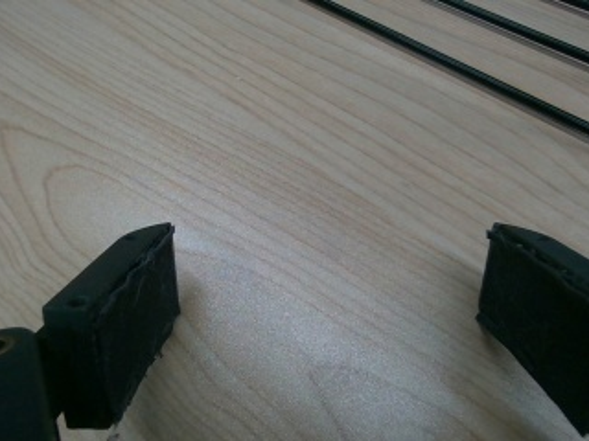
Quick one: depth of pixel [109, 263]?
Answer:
2.8 in
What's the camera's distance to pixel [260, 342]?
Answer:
3.9 in
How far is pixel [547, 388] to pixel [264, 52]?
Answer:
5.3 in
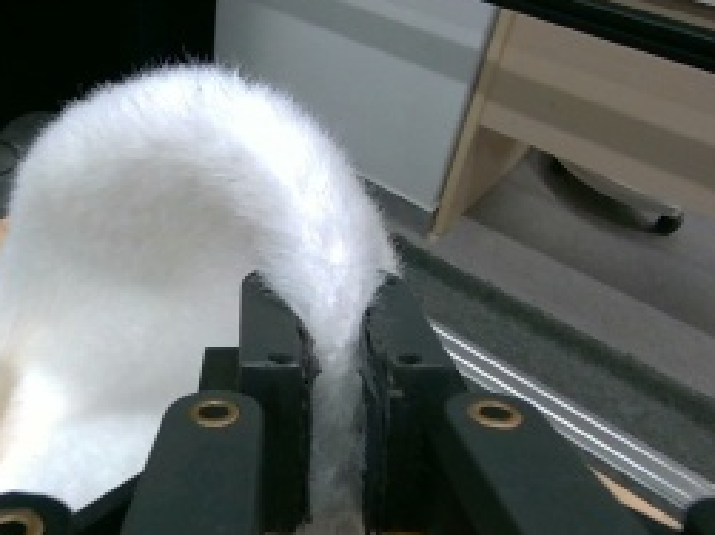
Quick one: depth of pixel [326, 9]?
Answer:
56.8 in
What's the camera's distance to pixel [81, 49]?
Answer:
61.9 in
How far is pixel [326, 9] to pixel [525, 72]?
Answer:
18.7 in
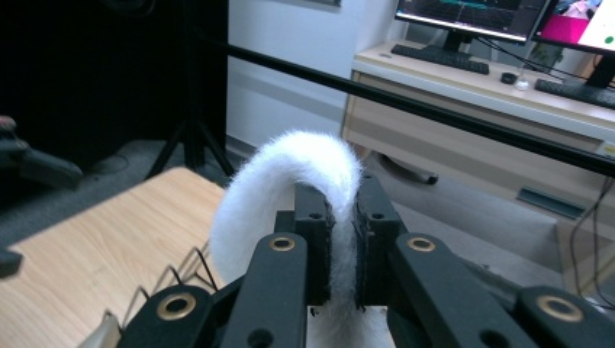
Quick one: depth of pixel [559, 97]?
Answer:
45.7 in
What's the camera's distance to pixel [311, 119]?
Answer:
62.9 in
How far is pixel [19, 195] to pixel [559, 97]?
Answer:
87.5 in
